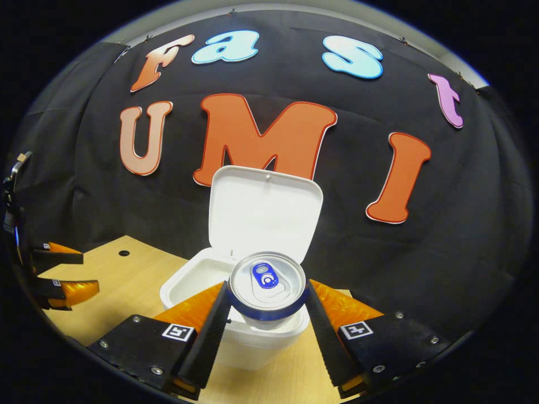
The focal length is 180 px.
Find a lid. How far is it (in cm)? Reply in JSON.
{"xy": [264, 205], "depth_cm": 30.0}
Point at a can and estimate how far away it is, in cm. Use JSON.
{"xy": [266, 279], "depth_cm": 11.8}
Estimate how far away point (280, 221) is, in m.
0.303
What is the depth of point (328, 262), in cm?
53.2
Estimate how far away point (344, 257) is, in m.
0.513
